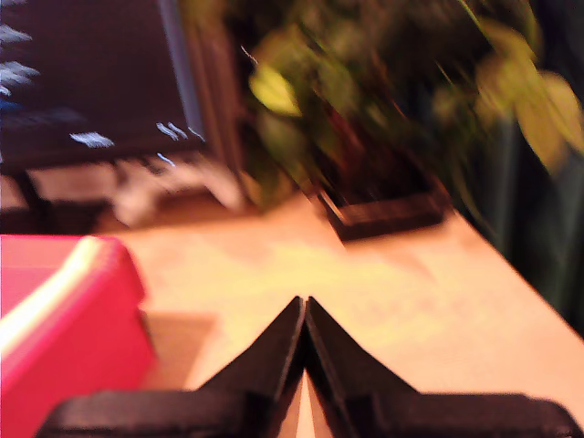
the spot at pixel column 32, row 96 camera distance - 0.395 metres
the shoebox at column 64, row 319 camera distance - 0.228 metres
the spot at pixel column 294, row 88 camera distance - 0.385 metres
